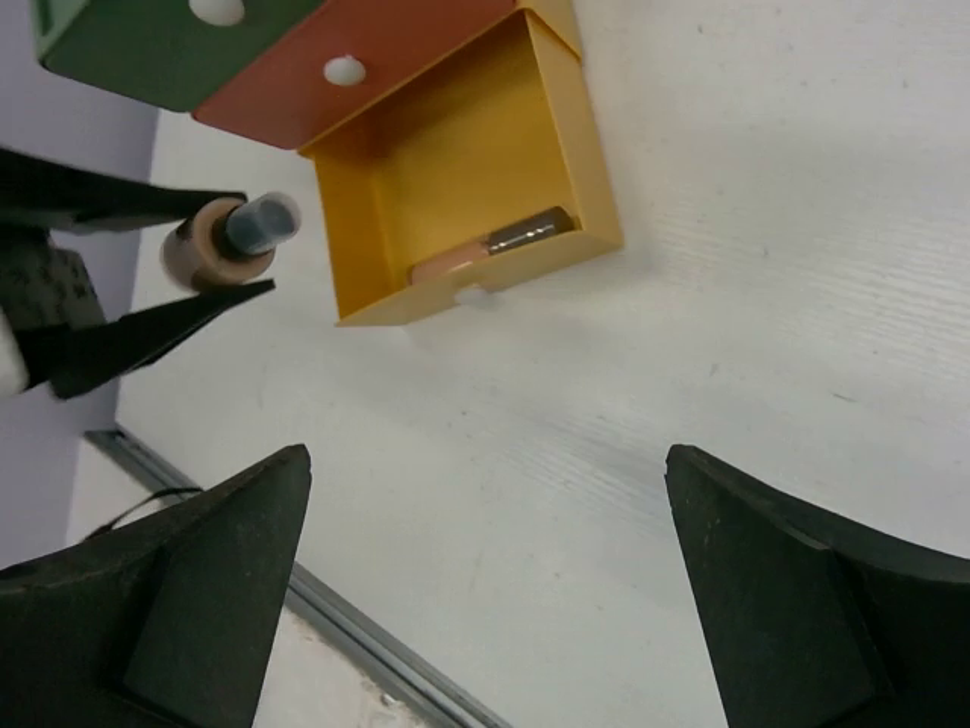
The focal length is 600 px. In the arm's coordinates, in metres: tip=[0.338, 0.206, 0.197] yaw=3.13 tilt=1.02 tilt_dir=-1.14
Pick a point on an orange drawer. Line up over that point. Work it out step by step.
Orange drawer: at (281, 102)
Spot straight below the gripper: (710, 421)
Offset right in the image ≈ -0.198 m
Offset up in the image ≈ 0.183 m
Image right, in the arm's axes = (cos(yaw), sin(yaw)) = (cos(3.13), sin(3.13)) = (-1.000, 0.012)
Image up, in the arm's axes = (-sin(yaw), cos(yaw)) = (-0.012, -1.000)
Move = offset right · image right + offset up · image up = -0.198 · (-1.000, 0.012) + 0.183 · (-0.012, -1.000) = (0.196, -0.185) m
Target = tip + move = (0.338, 0.206) + (0.196, -0.185) = (0.534, 0.021) m
Distance to move = √(0.196² + (-0.185)²) = 0.270 m
Lined up before moving (within 0.02 m)? 0.270 ≥ 0.02, so no
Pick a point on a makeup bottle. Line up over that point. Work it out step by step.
Makeup bottle: at (220, 249)
Spot straight below the gripper: (710, 421)
Offset right in the image ≈ -0.154 m
Offset up in the image ≈ 0.080 m
Image right, in the arm's axes = (cos(yaw), sin(yaw)) = (cos(3.13), sin(3.13)) = (-1.000, 0.012)
Image up, in the arm's axes = (-sin(yaw), cos(yaw)) = (-0.012, -1.000)
Move = offset right · image right + offset up · image up = -0.154 · (-1.000, 0.012) + 0.080 · (-0.012, -1.000) = (0.153, -0.082) m
Target = tip + move = (0.338, 0.206) + (0.153, -0.082) = (0.491, 0.124) m
Distance to move = √(0.153² + (-0.082)²) = 0.174 m
Lined up before moving (within 0.02 m)? 0.174 ≥ 0.02, so no
